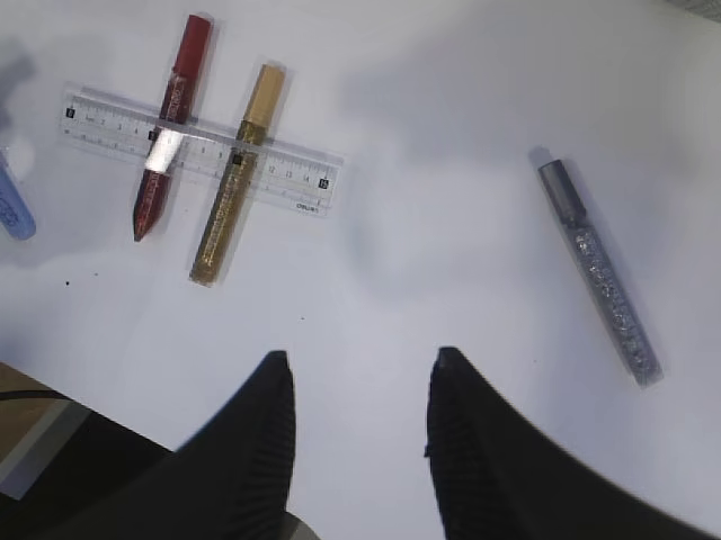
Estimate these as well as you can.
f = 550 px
### ok so point 679,99 and point 79,240, which one is further away from the camera in this shot
point 79,240

### Compute the norm of the vector from point 395,332 to point 312,316. I need it in inches. A rough figure will do. Leave out the unit.
2

### how far away is point 114,107 from the camera in this shot
I need it in inches. A rough figure will do. Leave out the unit.
13

### If I drew a straight line from point 236,235 to point 34,46, how long would it be, in inches? A rough figure will do. Leave out the unit.
6

### Compute the depth of point 236,235 in camera coordinates. I need it in inches. A rough figure will do. Leave out the unit.
13

### What's the distance from my viewpoint to point 395,332, in inches? A rough figure will do. Leave out the unit.
13

### How far does point 34,46 lie from the point of view of this shot, in inches? A rough figure will do. Leave out the unit.
13

### What is the distance between the camera and point 312,316, in inches? A rough figure will do. Leave out the unit.
13

